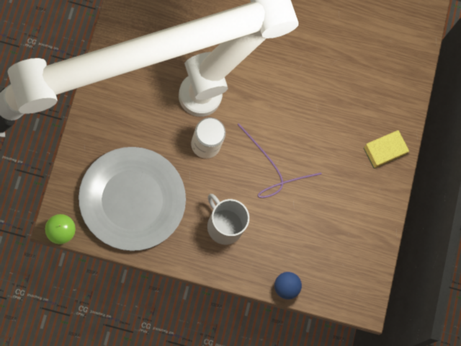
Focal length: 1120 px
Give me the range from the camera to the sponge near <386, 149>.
Maybe 284 centimetres.
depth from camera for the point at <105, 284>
Around 340 centimetres.
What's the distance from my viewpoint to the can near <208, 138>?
Depth: 271 centimetres.
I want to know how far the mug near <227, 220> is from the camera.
Roughly 277 centimetres.
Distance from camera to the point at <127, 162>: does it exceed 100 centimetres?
Yep.
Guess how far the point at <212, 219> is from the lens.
266 centimetres.
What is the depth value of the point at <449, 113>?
Close to 302 centimetres.
